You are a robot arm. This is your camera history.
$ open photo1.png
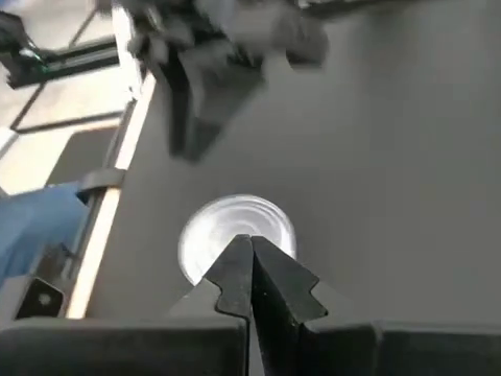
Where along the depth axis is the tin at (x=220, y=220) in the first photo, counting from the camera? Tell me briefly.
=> 10.5 inches.
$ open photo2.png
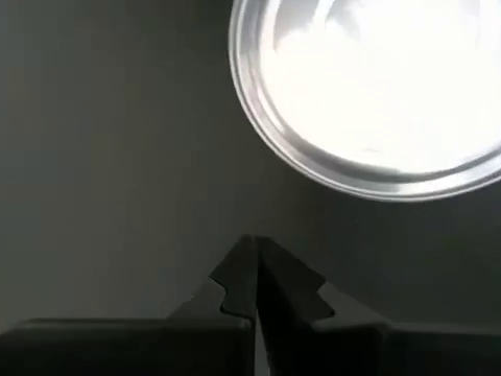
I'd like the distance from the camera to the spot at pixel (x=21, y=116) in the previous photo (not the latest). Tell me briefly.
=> 86.3 inches or so.
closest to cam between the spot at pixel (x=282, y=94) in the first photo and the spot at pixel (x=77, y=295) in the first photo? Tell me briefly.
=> Pretty sure it's the spot at pixel (x=77, y=295) in the first photo.
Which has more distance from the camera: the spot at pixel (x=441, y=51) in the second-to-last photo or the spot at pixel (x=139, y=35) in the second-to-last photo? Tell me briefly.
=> The spot at pixel (x=441, y=51) in the second-to-last photo, I'd say.
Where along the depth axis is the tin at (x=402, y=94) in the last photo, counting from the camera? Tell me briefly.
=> About 4.1 inches from the camera.
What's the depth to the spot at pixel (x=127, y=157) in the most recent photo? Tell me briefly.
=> It's roughly 5.4 inches from the lens.
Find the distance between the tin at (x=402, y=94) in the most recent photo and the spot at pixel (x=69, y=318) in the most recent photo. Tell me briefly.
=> About 6.2 inches.
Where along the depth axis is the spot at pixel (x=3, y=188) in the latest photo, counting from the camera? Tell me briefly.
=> Approximately 6.0 inches.
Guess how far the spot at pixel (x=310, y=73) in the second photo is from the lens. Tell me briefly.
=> Maybe 4.2 inches.
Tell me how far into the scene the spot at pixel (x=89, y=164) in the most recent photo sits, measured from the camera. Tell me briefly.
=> Roughly 5.6 inches.
